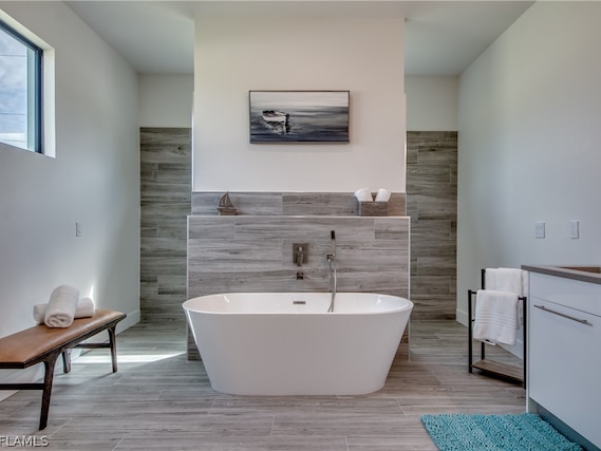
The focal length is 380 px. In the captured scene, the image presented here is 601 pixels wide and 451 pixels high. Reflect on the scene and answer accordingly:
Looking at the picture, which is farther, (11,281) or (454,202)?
(454,202)

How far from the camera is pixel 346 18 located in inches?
129

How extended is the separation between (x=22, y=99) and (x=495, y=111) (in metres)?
3.96

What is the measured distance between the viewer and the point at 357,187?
3311mm

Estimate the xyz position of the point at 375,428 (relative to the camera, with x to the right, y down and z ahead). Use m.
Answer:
(0.42, 1.13, 2.11)

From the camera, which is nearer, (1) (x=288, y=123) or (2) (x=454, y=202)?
(1) (x=288, y=123)

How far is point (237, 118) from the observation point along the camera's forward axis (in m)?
3.34

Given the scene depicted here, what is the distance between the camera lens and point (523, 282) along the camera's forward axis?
8.89ft

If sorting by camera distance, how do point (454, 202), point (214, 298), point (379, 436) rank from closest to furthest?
point (379, 436) → point (214, 298) → point (454, 202)

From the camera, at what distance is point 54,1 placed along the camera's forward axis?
3.00 m

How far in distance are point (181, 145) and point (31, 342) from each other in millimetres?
2787

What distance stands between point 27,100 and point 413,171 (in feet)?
12.2

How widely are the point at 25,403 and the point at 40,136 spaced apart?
189 cm

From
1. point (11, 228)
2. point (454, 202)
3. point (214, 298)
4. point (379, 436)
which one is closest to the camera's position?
point (379, 436)

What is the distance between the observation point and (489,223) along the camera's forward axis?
12.2 feet

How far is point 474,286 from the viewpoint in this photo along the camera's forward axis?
157 inches

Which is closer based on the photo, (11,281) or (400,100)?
(11,281)

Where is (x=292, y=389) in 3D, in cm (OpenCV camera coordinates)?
(-5, 108, 252)

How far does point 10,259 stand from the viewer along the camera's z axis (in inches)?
99.4

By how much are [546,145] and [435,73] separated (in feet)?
6.14

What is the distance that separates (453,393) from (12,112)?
3.59 m

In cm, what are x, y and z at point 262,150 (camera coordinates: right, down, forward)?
(-33, -65, 333)

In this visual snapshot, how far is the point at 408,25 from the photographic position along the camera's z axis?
3.37 m
